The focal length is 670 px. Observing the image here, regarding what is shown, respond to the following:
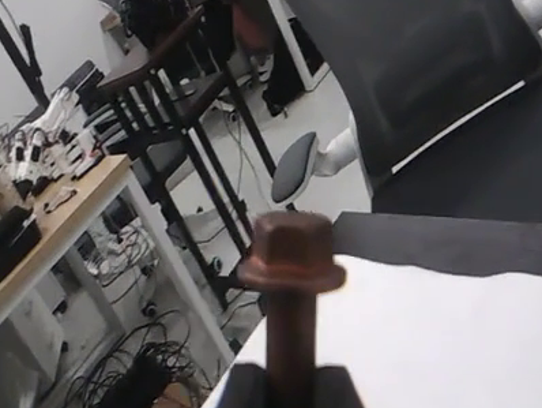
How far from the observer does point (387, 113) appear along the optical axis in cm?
129.6

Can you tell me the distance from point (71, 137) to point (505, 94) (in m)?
1.369

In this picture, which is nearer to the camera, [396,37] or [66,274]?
[396,37]

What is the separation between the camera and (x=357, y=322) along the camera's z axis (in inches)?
22.79

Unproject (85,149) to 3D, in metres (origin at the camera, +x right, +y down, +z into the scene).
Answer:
(-0.560, -0.164, 2.065)

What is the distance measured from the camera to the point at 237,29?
3708 mm

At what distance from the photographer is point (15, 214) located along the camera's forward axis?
1.538 metres

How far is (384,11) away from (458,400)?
91.7cm

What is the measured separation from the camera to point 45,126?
2.102 m

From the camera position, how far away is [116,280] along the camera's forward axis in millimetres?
2254

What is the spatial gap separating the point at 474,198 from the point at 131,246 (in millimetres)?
1453

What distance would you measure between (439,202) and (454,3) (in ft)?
1.220

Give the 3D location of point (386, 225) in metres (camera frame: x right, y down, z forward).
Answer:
(0.118, 0.022, 0.685)

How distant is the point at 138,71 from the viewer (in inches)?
101.47

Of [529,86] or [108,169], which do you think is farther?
[108,169]

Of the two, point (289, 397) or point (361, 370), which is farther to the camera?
point (361, 370)

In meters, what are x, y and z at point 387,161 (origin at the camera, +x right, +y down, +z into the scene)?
(0.232, -0.084, 1.332)

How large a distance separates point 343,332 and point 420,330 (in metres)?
0.073

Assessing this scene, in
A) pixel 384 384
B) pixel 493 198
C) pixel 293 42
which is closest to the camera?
pixel 384 384

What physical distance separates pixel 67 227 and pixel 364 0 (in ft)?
2.747

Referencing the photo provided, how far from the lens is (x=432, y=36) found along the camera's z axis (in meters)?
1.244

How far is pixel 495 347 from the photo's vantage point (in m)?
0.483

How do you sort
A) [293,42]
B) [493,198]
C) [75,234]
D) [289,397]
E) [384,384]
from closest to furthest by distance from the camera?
[289,397]
[384,384]
[493,198]
[75,234]
[293,42]
